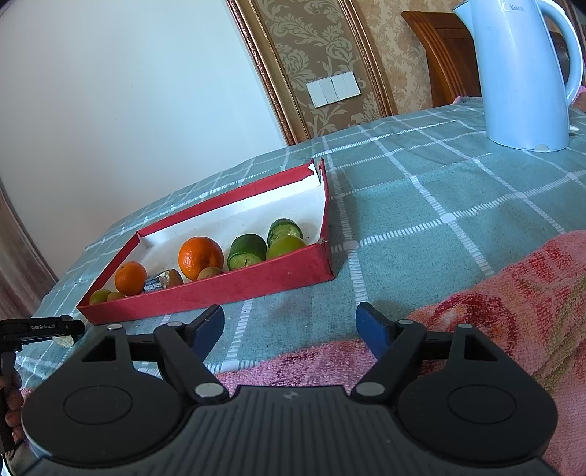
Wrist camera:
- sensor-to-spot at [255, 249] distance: 22 cm
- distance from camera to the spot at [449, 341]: 8 cm
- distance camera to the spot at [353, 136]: 50 cm
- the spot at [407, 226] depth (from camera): 21 cm
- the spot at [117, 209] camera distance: 87 cm
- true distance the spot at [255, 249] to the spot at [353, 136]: 39 cm
